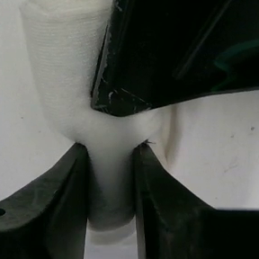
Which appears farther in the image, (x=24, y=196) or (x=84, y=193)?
(x=84, y=193)

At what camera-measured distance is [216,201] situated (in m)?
0.184

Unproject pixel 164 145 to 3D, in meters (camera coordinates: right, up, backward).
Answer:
(0.017, -0.007, -0.169)

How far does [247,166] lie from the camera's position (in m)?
0.177

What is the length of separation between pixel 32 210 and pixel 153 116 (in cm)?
6.6

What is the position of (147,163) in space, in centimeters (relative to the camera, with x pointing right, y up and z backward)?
(0.6, -1.1, -11.4)

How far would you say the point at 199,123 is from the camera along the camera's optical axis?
166 millimetres

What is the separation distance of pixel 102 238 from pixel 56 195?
65mm

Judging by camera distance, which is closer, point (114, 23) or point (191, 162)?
point (114, 23)

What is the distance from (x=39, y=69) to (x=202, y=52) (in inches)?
2.18

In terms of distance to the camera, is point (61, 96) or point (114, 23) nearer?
point (114, 23)

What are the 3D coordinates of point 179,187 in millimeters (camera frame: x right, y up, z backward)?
(13, -15, -94)

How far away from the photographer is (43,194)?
89 mm

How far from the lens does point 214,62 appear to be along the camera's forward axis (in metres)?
0.103

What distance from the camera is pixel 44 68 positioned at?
0.118 meters

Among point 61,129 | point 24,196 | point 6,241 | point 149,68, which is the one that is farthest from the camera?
point 61,129

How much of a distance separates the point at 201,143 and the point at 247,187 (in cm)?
3.6

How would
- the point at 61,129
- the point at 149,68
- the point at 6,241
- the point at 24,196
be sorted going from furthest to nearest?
the point at 61,129
the point at 149,68
the point at 24,196
the point at 6,241

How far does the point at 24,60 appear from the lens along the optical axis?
14.7 cm

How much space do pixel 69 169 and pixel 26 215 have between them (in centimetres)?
3.5

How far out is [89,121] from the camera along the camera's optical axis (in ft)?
0.414

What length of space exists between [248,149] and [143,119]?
7.0 centimetres

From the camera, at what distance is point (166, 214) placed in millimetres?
75
